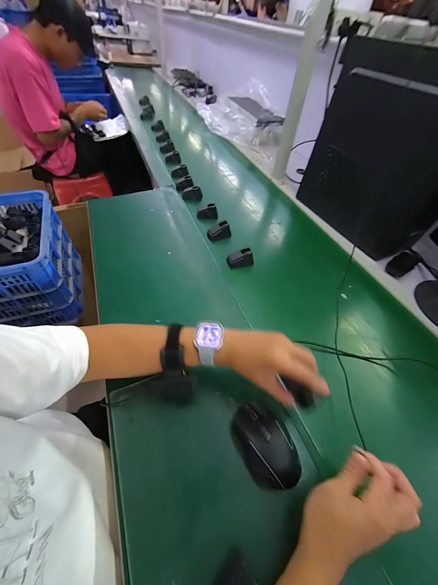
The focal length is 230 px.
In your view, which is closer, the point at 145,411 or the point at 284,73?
the point at 145,411

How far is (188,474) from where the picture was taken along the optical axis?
473 millimetres

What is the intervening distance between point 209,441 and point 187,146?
1.558 meters

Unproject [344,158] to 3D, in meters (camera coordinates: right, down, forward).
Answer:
(0.412, -0.438, 0.767)

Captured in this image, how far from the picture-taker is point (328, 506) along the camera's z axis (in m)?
0.260

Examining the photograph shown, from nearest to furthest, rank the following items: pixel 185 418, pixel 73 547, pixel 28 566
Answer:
1. pixel 28 566
2. pixel 73 547
3. pixel 185 418

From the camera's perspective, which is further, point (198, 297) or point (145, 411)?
point (198, 297)

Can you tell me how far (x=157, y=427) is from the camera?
560 mm

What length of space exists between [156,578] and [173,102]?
220.6 centimetres

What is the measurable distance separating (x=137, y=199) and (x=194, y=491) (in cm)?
81.3

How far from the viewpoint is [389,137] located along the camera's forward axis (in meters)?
0.643

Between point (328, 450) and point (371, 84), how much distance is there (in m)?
0.811

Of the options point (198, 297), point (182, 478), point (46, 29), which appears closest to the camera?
point (182, 478)

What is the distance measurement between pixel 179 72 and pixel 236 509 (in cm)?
292.6

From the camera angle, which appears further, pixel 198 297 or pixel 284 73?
pixel 284 73

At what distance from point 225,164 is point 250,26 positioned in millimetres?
691

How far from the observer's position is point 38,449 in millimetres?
288

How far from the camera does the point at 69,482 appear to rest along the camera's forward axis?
0.305 m

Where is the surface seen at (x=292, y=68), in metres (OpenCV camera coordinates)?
(0.354, -1.073, 1.134)

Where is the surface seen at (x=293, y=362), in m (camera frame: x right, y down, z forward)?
(0.098, 0.094, 0.301)

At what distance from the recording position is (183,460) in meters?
0.500

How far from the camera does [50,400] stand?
286 mm

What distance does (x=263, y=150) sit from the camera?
117.0 centimetres
